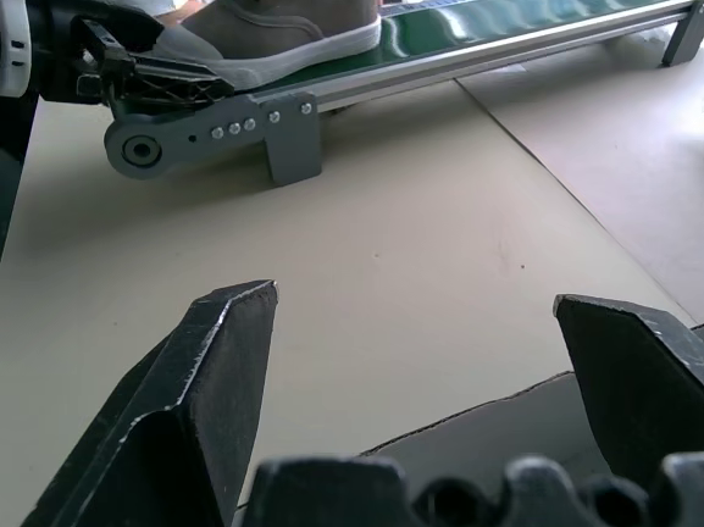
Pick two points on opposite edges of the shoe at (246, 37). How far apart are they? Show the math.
True size ≈ 14.1 cm
Endpoints: (160, 37), (380, 37)
Size in pixels = 380 - 160 = 220 px
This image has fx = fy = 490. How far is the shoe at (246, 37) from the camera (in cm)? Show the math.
Distance from the camera = focal length * true size / size in pixels = 490 * 14.1 / 220 = 31.4 cm
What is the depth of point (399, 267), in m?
0.28
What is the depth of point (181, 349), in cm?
6.7
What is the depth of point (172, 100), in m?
0.27
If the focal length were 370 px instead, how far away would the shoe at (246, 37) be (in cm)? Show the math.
Distance from the camera = focal length * true size / size in pixels = 370 * 14.1 / 220 = 23.7 cm
